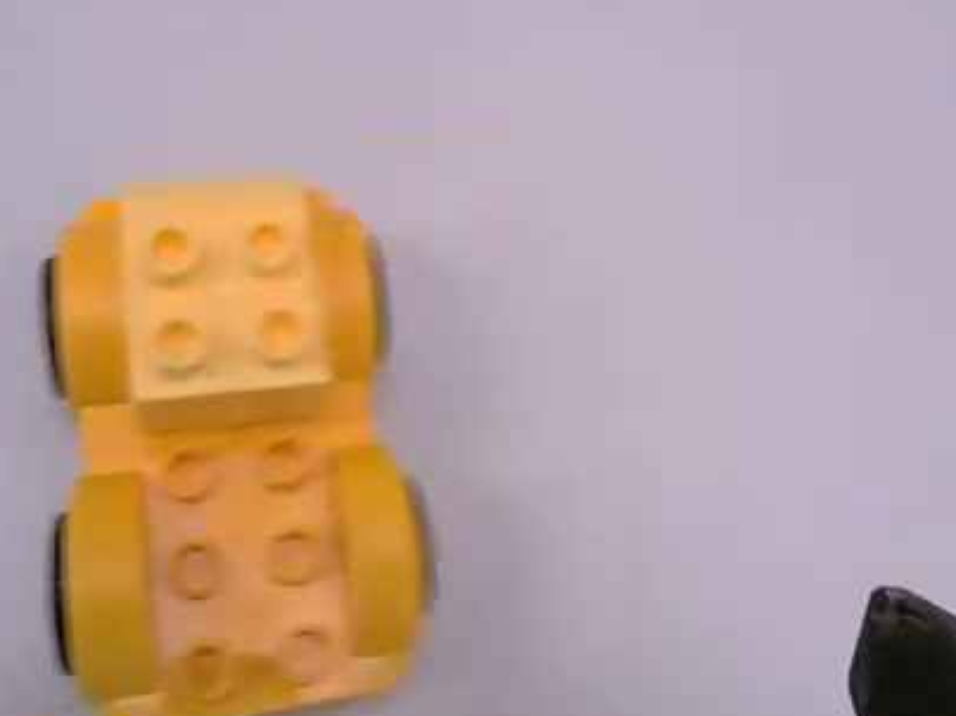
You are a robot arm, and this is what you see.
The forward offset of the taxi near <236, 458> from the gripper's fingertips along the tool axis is five centimetres.
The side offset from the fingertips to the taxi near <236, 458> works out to three centimetres left.
